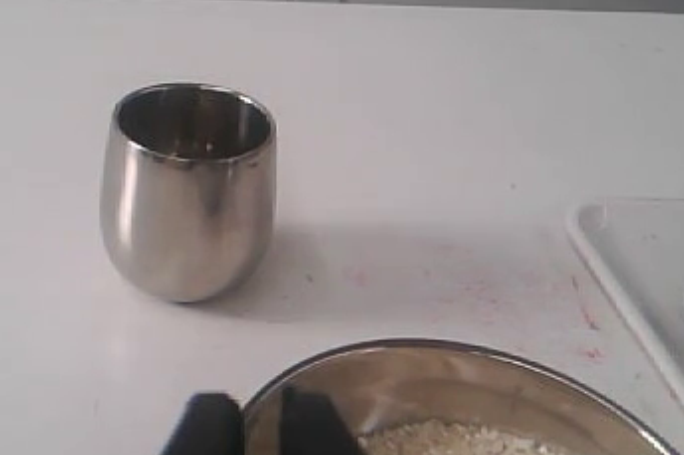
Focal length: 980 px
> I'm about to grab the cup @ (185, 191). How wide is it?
7.9cm, roughly.
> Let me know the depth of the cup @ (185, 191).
I'd say 42.3cm.
